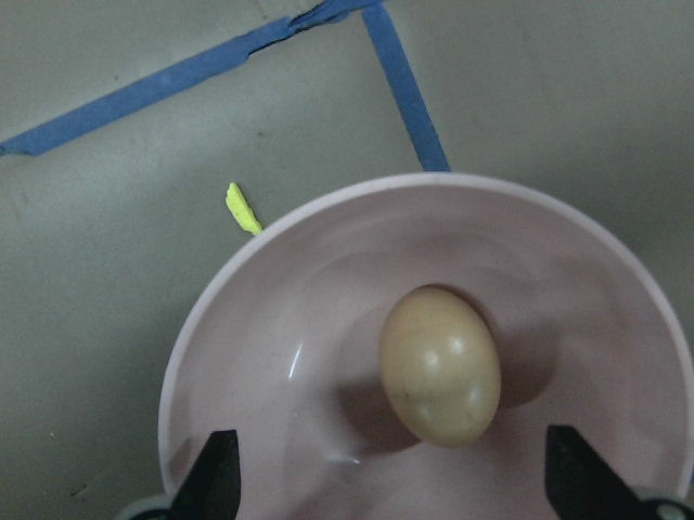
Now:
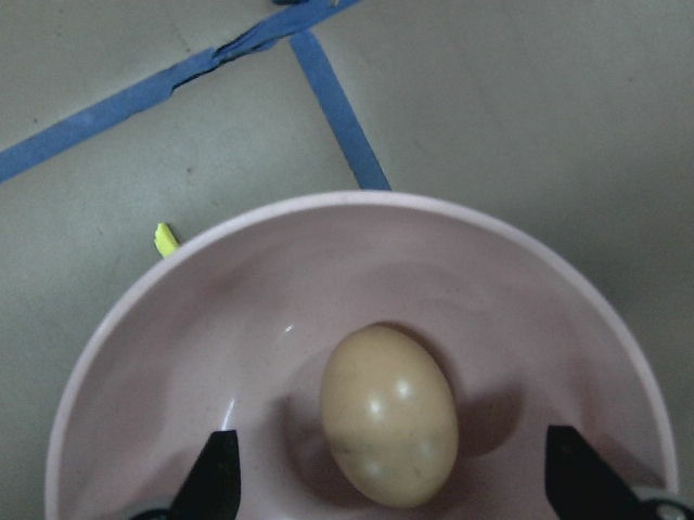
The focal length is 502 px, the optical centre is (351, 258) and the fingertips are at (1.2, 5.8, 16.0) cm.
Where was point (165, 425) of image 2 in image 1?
[241, 368]
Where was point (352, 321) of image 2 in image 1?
[406, 282]
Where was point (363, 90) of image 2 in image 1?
[429, 66]
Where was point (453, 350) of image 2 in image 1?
[498, 311]
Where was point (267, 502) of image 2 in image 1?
[318, 438]
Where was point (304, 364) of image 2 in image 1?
[359, 320]
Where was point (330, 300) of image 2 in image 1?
[386, 264]
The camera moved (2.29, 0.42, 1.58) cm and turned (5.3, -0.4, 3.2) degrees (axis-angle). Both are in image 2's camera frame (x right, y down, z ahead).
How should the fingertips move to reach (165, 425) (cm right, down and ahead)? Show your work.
Match in image 1: (241, 368)
Lens distortion: small
Without the rotation = (241, 368) rotated by (-5.3, 0.4, -3.2) degrees = (250, 424)
Parallax in x = 250 - 165 = 85 px
Pixels from centre = 250 - 351 = -101 px
Depth = (focal length · move right - pixels from centre · move ahead) / parallax = (502 · 2.29 - (-101) · 1.58) / 85 = (1149.58 - (-159.58)) / 85 = 1309.16 / 85 = 15.4 cm
Right of the camera = (x - centre x) · depth / focal length = (165 - 351) · 15.4 / 502 = -5.7 cm
Down from the camera = (y - centre y) · depth / focal length = (425 - 258) · 15.4 / 502 = 5.1 cm
From the fingertips = (right, down, depth) - fingertips = (-5.7, 5.1, 15.4) - (1.2, 5.8, 16.0) = (-6.9, -0.7, -0.6) cm
Is that point where the fingertips would close? no
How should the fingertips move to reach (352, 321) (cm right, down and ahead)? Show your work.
Match in image 1: (406, 282)
Lens distortion: small
Without the rotation = (406, 282) rotated by (-5.3, 0.4, -3.2) degrees = (413, 326)
Parallax in x = 413 - 352 = 61 px
Pixels from centre = 413 - 351 = 62 px
Depth = (focal length · move right - pixels from centre · move ahead) / parallax = (502 · 2.29 - 62 · 1.58) / 61 = (1149.58 - 97.96) / 61 = 1051.62 / 61 = 17.2 cm
Right of the camera = (x - centre x) · depth / focal length = (352 - 351) · 17.2 / 502 = 0.0 cm
Down from the camera = (y - centre y) · depth / focal length = (321 - 258) · 17.2 / 502 = 2.2 cm
From the fingertips = (right, down, depth) - fingertips = (0.0, 2.2, 17.2) - (1.2, 5.8, 16.0) = (-1.2, -3.6, 1.2) cm
Is that point where the fingertips would close? no
